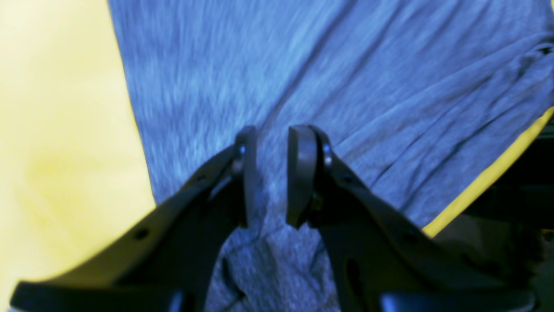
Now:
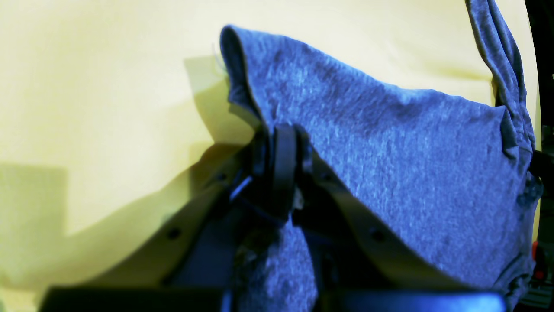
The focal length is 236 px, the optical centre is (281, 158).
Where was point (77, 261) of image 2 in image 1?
out of view
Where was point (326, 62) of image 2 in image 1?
out of view
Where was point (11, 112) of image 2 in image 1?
out of view
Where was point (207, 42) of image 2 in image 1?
out of view
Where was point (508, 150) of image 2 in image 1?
out of view
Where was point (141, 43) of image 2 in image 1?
out of view
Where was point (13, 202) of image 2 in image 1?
out of view
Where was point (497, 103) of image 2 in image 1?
out of view
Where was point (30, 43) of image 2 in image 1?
out of view
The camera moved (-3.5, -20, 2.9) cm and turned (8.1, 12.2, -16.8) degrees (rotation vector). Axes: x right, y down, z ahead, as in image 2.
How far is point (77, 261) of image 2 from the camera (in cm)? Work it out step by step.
In image 1: out of view, so can't triangulate
Estimated depth ≈ 8.7 cm
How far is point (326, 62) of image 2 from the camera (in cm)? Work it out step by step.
In image 1: out of view, so can't triangulate
Estimated depth ≈ 12.8 cm
